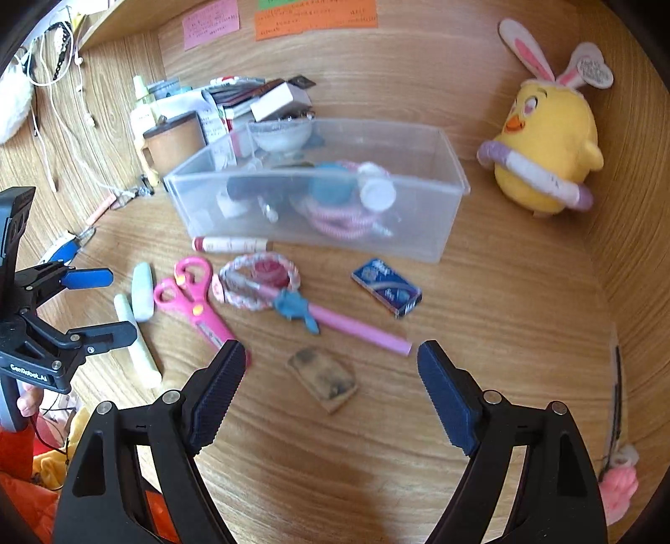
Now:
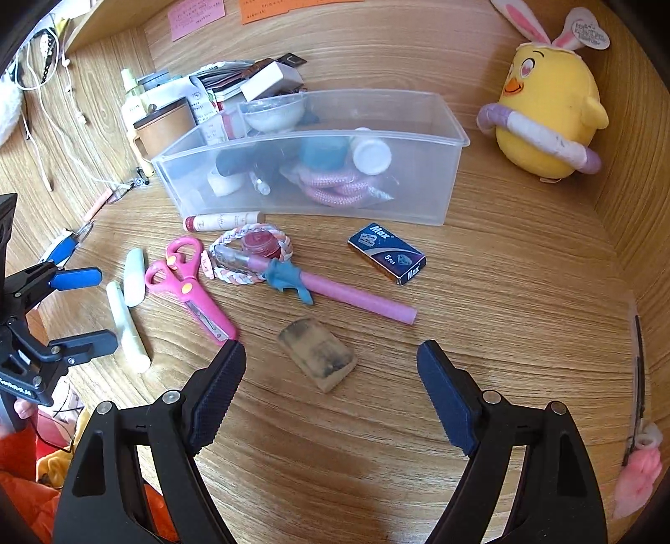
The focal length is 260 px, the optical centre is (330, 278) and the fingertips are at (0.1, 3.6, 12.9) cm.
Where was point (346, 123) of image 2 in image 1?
[352, 150]
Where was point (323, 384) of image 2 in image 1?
[327, 406]
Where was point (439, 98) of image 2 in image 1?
[443, 133]
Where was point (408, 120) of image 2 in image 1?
[411, 149]
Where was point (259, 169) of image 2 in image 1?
[269, 196]
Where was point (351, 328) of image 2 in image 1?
[353, 357]
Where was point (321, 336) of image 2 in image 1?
[327, 363]
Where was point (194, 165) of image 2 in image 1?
[205, 188]
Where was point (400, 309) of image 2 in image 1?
[397, 341]
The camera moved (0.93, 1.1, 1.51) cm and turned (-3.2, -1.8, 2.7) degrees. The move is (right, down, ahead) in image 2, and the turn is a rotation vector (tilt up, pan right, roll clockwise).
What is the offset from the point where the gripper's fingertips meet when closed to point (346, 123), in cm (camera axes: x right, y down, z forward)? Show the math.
Same point in image 1: (352, 150)
Lens distortion: too large to triangulate
Depth ≈ 27.0 cm
Right of the camera ≈ 2.0 cm
Down from the camera ≈ -18.5 cm
From the fingertips = (right, down, depth) − fingertips = (2.0, -18.5, 27.0) − (0.1, 3.6, 12.9) = (1.9, -22.1, 14.1) cm
Between the fingers? no
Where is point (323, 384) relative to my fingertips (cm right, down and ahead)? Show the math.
Same point in image 1: (327, 406)
Lens distortion: small
Corrected for the turn = (327, 406) rotated by (3.2, 1.8, -2.7) degrees = (341, 388)
Shift in x = 341 − 323 = 18 px
Pixels from centre = 341 − 330 = 11 px
Depth = (focal length × move right − pixels from centre × move ahead) ÷ shift = (260 × 0.93 − 11 × 1.51) ÷ 18 = (241.8 − 16.61) ÷ 18 = 225.19 ÷ 18 = 12.5 cm
Right of the camera ≈ -0.4 cm
Down from the camera ≈ 5.5 cm
From the fingertips = (right, down, depth) − fingertips = (-0.4, 5.5, 12.5) − (0.1, 3.6, 12.9) = (-0.5, 1.9, -0.4) cm
Between the fingers? maybe
